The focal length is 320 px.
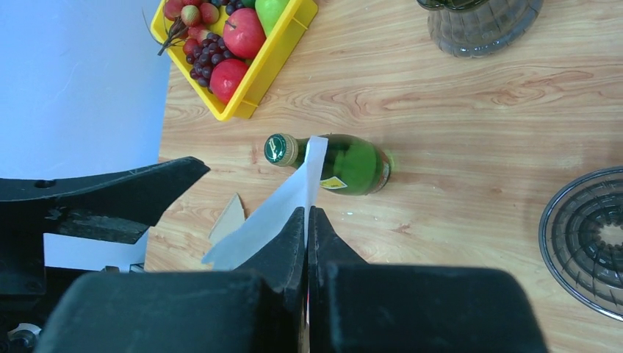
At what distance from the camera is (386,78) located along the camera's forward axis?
1.363ft

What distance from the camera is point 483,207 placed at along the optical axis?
13.16 inches

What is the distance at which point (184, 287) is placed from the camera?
3.3 cm

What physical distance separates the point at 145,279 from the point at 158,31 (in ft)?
2.554

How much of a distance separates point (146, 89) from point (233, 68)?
0.374 metres

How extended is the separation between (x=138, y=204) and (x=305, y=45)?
396 millimetres

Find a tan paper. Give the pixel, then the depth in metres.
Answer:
(229, 217), 0.567 metres

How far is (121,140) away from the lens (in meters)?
0.721

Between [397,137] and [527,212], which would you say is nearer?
[527,212]

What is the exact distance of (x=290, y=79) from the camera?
1.688 feet

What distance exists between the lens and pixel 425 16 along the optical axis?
0.391 m

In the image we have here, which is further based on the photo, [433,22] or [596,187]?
[433,22]

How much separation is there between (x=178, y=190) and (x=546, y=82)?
1.161ft

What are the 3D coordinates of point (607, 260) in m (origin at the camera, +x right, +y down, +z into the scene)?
(0.245, 0.070, 0.256)

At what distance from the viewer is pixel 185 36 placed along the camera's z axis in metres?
0.650

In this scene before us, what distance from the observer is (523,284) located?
0.308 m

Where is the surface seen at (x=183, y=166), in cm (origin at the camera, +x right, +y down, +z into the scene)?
(-7.6, -0.5, 19.1)

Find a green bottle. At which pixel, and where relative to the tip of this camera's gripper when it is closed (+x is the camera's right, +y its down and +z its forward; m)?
(346, 165), offset (0.044, -0.027, 0.167)

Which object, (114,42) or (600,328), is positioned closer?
(600,328)
